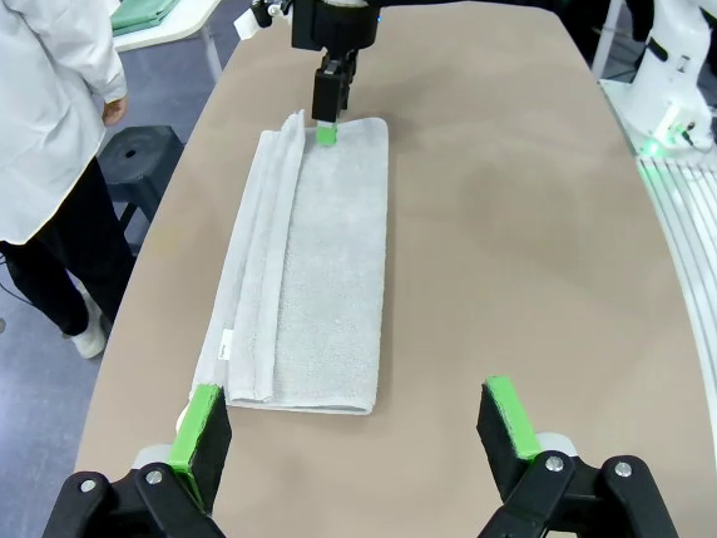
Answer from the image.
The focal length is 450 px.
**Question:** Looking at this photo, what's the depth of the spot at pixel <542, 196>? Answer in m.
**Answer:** 0.484

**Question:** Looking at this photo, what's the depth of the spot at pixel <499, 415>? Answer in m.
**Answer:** 0.112

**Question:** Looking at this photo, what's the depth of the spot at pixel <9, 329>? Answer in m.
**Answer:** 1.446

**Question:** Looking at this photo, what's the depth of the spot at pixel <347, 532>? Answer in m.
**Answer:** 0.309

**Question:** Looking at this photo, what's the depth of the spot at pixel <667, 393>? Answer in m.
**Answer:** 0.346

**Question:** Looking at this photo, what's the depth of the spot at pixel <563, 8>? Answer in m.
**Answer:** 2.164

